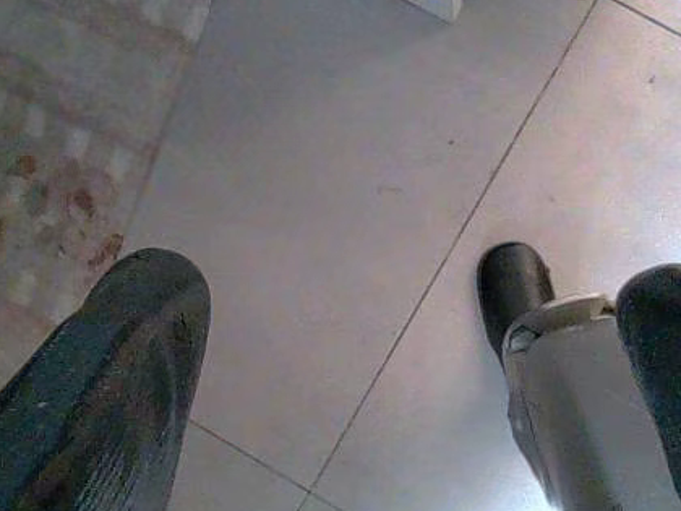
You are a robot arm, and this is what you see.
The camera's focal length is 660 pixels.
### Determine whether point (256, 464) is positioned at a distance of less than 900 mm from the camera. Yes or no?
Yes.

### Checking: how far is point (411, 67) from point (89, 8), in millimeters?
340

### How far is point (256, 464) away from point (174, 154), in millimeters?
340

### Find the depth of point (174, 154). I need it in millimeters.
700

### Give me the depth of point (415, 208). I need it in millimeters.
652

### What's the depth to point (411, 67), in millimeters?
635

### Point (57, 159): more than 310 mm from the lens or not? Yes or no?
Yes.

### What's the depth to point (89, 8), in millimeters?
697

